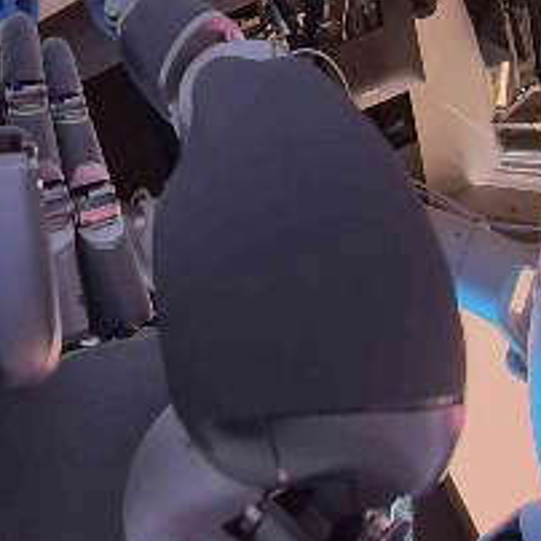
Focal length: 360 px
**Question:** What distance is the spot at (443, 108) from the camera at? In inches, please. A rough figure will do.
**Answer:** 116 inches

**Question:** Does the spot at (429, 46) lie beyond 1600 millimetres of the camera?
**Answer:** Yes

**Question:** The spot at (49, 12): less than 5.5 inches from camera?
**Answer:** No

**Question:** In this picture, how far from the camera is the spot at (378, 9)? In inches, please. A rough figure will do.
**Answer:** 54 inches

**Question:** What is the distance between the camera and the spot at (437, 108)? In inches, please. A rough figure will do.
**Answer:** 116 inches

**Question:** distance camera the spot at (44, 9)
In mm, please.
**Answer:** 199 millimetres

